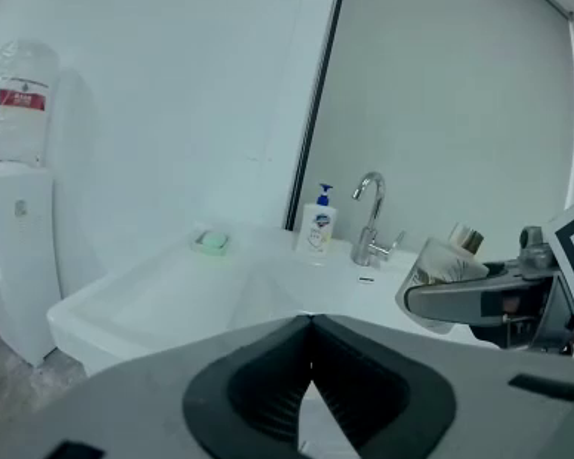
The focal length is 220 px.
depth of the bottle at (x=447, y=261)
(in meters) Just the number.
0.167
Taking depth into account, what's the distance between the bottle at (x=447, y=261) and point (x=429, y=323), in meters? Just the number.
0.057
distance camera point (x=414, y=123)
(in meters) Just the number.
0.721
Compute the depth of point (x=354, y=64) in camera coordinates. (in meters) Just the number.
0.690
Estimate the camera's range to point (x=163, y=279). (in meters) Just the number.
0.389
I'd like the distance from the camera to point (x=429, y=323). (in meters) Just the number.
0.167
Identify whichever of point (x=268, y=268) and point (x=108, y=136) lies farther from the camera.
point (x=108, y=136)
